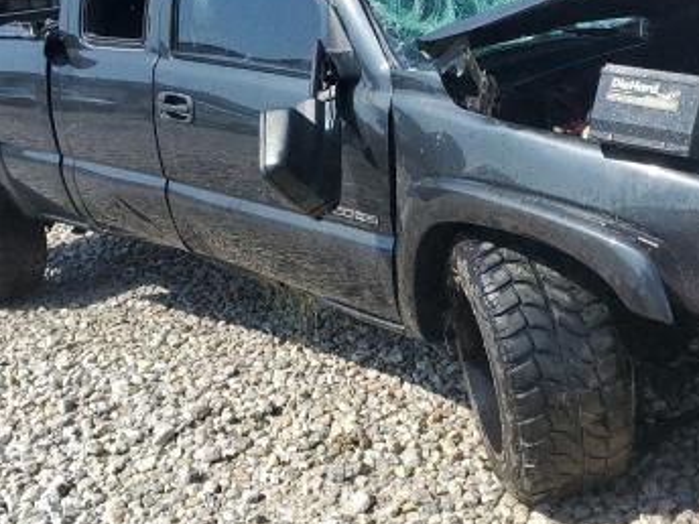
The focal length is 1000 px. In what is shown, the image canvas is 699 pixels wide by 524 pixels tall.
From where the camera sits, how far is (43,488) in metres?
3.42

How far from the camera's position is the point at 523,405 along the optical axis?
2663 millimetres

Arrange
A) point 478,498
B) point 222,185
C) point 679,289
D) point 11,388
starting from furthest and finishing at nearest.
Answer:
1. point 11,388
2. point 222,185
3. point 478,498
4. point 679,289

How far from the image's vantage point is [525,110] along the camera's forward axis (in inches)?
116

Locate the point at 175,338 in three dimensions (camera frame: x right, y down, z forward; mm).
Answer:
(-772, 337, 4562)

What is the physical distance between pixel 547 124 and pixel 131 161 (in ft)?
5.97

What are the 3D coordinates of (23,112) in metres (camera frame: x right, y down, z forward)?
(-1.44, -0.67, 4.50)

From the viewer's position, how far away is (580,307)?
8.61ft

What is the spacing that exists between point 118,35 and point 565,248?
2.36 metres

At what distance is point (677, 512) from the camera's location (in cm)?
287

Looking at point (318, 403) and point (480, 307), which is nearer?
point (480, 307)

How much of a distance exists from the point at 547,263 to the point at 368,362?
1.48 m

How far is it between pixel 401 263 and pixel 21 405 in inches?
74.1

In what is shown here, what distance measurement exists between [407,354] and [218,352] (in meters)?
0.83

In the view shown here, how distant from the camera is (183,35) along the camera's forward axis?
12.1ft

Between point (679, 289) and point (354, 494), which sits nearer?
point (679, 289)

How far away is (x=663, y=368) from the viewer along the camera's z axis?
325 centimetres

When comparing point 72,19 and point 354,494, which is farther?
point 72,19

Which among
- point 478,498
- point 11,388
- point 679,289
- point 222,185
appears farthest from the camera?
point 11,388

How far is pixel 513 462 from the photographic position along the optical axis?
2.79 m

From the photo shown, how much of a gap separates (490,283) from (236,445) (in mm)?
1277

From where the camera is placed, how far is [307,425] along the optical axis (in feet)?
11.9

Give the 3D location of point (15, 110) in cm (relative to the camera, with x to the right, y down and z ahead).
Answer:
(-149, -68, 455)
